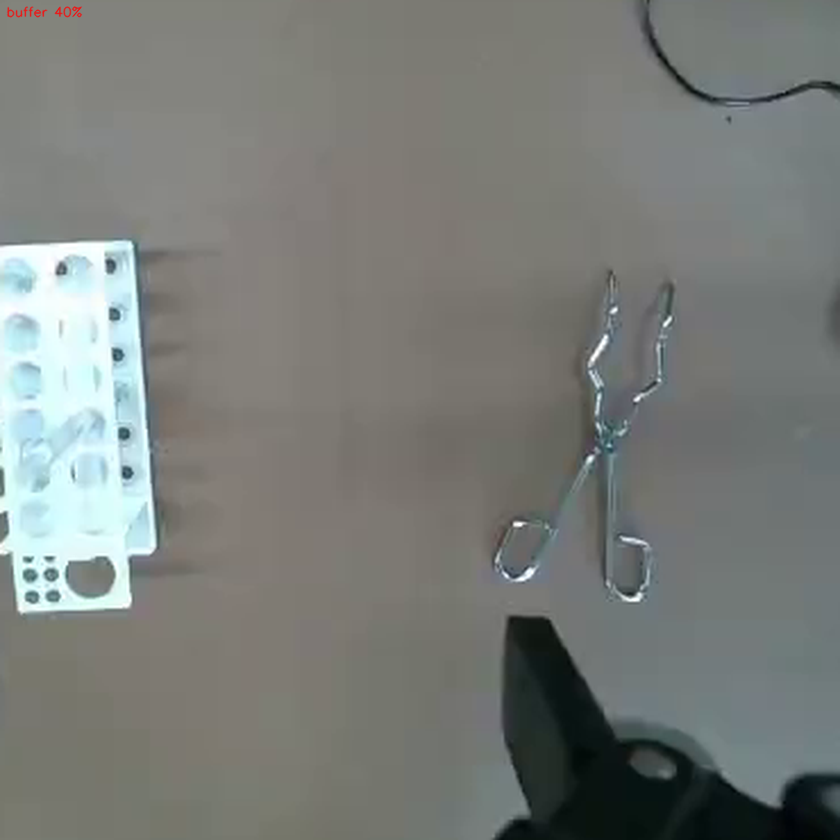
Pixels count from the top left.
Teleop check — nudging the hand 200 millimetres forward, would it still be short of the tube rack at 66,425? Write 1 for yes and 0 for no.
1
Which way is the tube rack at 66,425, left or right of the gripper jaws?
left
